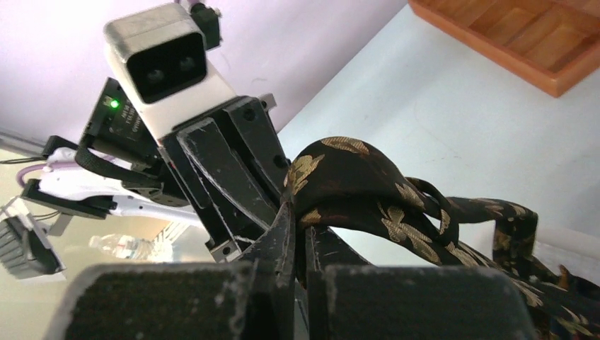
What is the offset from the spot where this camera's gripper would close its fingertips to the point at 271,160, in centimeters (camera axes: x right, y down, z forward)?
(-1.8, -2.4, 3.2)

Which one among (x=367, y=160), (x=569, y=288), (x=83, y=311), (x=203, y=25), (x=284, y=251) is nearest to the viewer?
(x=83, y=311)

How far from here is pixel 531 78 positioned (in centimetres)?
43.6

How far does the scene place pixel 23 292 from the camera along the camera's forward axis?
3.367ft

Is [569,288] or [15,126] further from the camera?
[15,126]

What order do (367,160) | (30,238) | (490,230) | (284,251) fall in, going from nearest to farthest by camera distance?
(284,251) → (367,160) → (490,230) → (30,238)

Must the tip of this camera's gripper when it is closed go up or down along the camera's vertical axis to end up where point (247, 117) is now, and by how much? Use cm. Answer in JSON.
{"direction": "up", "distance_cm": 4.9}

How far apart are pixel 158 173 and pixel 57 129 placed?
53.9 cm

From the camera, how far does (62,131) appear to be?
2.138 feet

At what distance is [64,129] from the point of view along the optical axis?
0.652 meters

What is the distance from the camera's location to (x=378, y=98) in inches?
24.91

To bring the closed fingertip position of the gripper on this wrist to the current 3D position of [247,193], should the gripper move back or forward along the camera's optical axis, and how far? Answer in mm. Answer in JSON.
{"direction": "forward", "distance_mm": 22}

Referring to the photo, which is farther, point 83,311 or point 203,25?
point 203,25

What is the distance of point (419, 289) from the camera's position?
3.2cm

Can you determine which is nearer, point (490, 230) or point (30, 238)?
point (490, 230)

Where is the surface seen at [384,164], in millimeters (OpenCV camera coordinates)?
(35, -2, 129)

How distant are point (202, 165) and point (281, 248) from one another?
0.324ft

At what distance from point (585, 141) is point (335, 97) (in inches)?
18.00

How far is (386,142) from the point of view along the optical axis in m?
0.583

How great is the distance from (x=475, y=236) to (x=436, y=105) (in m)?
0.238

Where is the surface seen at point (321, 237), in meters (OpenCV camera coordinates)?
(0.006, 0.021, 0.096)

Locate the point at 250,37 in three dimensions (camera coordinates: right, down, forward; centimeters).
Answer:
(-11.5, -29.0, 66.5)

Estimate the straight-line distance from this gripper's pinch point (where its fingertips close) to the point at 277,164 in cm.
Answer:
4.4

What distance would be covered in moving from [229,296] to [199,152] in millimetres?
148

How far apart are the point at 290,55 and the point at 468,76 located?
0.393 meters

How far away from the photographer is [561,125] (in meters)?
0.407

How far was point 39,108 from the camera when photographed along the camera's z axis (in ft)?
1.983
